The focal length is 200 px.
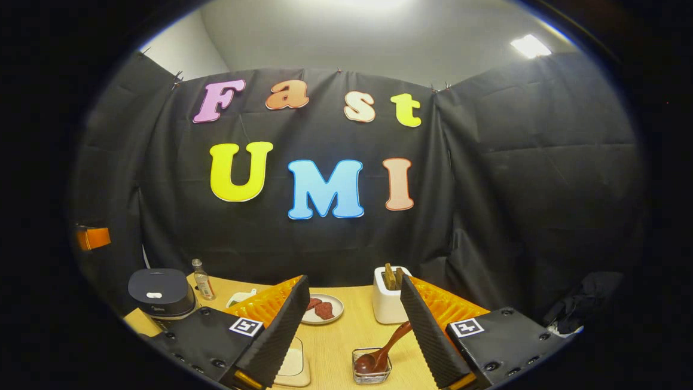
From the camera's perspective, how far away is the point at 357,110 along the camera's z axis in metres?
1.024

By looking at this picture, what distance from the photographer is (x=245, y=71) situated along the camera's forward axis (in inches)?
32.29

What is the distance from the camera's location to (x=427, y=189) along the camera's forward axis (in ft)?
3.425

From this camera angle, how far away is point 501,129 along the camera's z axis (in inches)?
27.50

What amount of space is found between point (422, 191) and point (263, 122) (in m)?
0.970

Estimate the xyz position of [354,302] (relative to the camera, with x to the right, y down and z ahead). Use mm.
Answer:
(26, 474, 646)

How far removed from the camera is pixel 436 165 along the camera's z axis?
3.544 feet

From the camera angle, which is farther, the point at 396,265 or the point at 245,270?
the point at 396,265

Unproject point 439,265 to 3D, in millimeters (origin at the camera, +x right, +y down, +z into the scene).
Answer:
(526, 458, 938)

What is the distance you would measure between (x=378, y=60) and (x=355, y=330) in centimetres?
185.8

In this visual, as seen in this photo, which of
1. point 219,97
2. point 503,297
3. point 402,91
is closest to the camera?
point 503,297

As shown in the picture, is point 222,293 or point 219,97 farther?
point 219,97

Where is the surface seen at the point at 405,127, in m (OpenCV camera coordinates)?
(0.363, -0.482, 1.098)

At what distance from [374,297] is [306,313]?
0.835 feet

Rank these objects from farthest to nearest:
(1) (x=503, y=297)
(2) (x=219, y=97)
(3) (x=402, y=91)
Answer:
1. (3) (x=402, y=91)
2. (2) (x=219, y=97)
3. (1) (x=503, y=297)

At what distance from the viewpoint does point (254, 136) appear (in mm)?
854

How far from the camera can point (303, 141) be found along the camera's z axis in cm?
92.2

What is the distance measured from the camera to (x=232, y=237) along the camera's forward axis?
806mm

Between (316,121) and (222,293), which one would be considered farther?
(316,121)

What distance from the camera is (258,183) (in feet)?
2.795

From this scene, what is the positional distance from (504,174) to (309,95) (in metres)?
1.134

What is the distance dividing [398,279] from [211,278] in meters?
0.915

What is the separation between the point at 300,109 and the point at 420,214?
932mm
